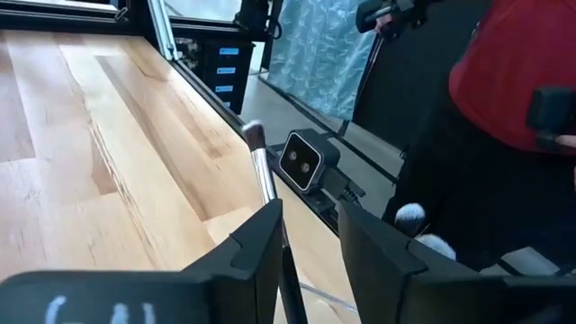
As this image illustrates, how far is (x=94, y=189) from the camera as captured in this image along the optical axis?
22.8 cm

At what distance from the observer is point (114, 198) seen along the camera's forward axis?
8.94 inches

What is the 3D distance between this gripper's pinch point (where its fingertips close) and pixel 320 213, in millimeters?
164

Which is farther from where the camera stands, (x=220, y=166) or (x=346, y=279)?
(x=220, y=166)

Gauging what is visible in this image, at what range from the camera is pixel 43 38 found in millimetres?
408

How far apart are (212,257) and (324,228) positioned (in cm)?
20.7

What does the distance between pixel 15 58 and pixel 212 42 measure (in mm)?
322

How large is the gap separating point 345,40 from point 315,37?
0.25 meters

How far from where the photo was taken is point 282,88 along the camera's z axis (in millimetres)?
2540

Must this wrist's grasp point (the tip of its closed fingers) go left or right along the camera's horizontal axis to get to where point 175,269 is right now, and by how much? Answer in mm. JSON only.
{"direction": "left", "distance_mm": 87}

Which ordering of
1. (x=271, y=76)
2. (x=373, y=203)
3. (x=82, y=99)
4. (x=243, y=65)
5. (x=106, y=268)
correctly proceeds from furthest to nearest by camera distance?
(x=271, y=76)
(x=373, y=203)
(x=243, y=65)
(x=82, y=99)
(x=106, y=268)

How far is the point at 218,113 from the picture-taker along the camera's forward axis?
37.3cm

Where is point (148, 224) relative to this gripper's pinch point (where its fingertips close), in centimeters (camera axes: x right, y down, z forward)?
(-11.5, 2.6, 10.7)

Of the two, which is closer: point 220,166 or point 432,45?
point 220,166

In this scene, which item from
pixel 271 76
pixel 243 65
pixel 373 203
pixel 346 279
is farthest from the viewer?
pixel 271 76

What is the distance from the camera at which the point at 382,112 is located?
211.4cm

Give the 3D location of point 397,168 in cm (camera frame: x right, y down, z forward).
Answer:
(74.7, 3.1, 202.6)

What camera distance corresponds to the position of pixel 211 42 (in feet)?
1.94

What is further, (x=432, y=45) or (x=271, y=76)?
(x=271, y=76)

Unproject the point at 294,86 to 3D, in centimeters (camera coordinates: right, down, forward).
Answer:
(4.0, -65.2, 245.6)

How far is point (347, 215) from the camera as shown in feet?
0.31

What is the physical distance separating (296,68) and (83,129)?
2240mm

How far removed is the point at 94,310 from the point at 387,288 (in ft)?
0.19

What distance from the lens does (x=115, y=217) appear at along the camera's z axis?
0.21 m

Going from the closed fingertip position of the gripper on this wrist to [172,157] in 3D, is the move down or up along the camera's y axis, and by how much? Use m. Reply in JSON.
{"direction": "up", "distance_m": 0.025}

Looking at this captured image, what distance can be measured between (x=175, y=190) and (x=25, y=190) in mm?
103

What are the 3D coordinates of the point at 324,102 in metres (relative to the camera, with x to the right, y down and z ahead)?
(0.276, -0.497, 2.335)
